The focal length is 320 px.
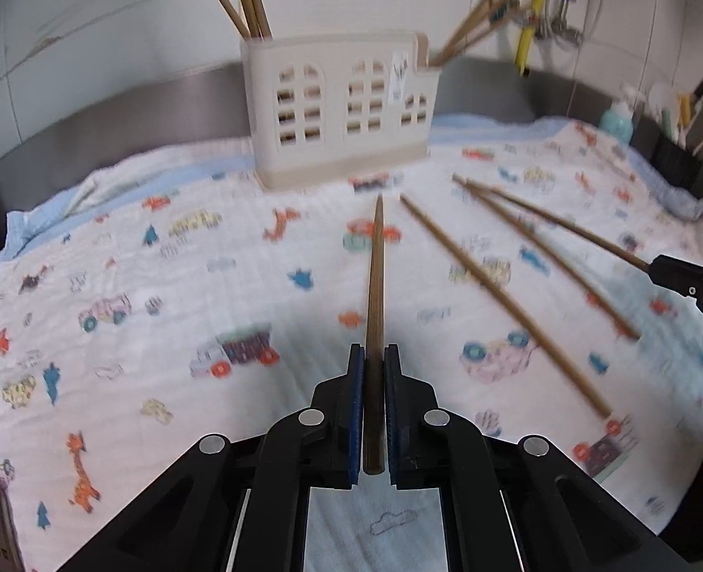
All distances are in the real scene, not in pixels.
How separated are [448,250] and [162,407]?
0.718ft

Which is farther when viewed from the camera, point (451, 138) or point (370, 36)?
point (451, 138)

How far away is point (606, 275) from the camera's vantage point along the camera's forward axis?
0.717 ft

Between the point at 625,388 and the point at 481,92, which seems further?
the point at 481,92

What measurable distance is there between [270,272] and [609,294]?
268 millimetres

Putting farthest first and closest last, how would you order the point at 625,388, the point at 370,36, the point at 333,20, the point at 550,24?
the point at 550,24, the point at 333,20, the point at 370,36, the point at 625,388

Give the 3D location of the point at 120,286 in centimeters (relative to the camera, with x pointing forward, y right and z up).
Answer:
(20.5, -18.2, -0.3)

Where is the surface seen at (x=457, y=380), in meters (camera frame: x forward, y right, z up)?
(0.165, 0.057, -0.052)

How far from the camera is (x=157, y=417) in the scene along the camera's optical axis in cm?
14.3

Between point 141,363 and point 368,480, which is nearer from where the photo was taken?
point 368,480

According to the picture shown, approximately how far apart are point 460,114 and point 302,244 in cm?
37.4

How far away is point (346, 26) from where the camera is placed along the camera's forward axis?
0.311 m

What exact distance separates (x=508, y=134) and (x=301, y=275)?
1.387ft

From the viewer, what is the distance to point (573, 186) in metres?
0.323

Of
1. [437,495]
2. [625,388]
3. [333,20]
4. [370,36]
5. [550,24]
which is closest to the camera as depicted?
[437,495]

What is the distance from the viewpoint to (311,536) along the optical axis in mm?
111

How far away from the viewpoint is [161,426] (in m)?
0.140

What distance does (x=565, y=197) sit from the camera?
11.90 inches

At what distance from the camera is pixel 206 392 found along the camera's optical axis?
0.515 ft

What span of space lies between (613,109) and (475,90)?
27.5 centimetres

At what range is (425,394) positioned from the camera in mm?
92

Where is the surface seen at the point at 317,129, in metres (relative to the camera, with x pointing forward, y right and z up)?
(0.258, -0.031, 0.136)

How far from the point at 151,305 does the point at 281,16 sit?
13.49 inches
